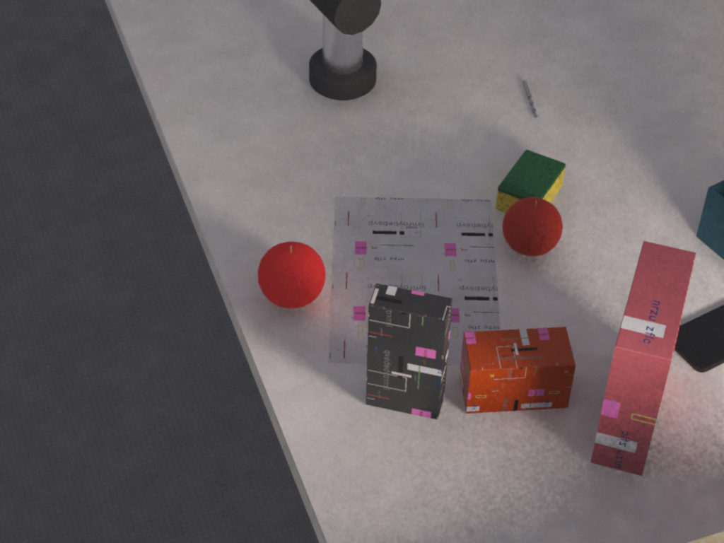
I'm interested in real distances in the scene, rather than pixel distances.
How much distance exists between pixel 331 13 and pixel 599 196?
0.443 meters

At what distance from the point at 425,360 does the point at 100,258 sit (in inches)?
51.87

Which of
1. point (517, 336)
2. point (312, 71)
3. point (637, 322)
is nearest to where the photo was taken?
point (637, 322)

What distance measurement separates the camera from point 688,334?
5.751 ft

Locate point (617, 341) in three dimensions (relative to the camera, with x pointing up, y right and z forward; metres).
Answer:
(-0.072, 0.265, 1.488)

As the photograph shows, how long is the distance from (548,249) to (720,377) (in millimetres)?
271

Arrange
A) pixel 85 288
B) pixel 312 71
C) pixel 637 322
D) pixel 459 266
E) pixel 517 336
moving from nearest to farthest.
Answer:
pixel 637 322 → pixel 517 336 → pixel 459 266 → pixel 312 71 → pixel 85 288

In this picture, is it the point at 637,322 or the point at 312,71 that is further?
the point at 312,71

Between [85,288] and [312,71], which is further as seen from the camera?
[85,288]

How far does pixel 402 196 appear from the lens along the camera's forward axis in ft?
6.344

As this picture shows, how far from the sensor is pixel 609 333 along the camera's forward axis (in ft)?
5.786

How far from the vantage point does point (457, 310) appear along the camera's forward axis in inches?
70.35

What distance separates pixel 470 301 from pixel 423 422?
205 mm

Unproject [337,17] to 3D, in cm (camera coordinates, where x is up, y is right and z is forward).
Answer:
(34.8, -3.3, 196.8)

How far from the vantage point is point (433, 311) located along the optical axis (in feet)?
5.090

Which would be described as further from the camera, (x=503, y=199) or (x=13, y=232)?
(x=13, y=232)

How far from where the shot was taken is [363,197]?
193.1 cm

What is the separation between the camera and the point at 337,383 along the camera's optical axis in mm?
1700

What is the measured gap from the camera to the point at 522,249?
1.826 meters

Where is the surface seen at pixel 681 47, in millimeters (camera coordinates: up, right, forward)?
(340, 485, 2182)

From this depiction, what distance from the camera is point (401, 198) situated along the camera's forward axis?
1.931 m

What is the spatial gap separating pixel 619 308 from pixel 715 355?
5.30 inches

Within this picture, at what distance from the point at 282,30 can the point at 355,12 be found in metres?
0.244
